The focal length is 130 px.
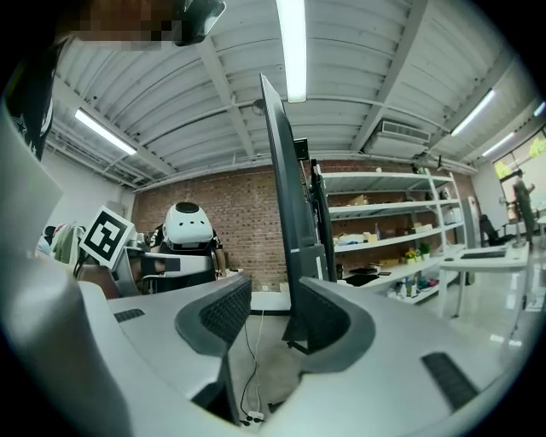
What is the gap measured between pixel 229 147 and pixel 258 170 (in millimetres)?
720

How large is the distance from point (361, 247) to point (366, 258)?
0.74 metres

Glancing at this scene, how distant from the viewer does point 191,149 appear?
2081 mm

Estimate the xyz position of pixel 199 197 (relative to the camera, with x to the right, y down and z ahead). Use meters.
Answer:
(-1.435, -0.362, 2.291)

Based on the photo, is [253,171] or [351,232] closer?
[351,232]

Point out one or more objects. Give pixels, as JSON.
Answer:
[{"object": "white cable", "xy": [258, 341]}]

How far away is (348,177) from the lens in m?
1.39

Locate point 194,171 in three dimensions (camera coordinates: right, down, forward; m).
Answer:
(-1.572, -0.907, 2.285)

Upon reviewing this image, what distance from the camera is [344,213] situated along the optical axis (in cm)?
153.2

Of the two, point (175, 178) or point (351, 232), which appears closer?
point (351, 232)

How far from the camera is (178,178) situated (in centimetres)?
233.7

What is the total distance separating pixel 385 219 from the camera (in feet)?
5.79

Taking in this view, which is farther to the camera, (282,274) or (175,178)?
(175,178)

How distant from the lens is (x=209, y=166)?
2.27 metres

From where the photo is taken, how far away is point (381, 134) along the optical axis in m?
1.46

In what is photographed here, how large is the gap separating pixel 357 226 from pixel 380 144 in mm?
1454

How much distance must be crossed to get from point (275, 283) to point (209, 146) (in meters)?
2.63

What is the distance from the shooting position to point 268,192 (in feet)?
6.95
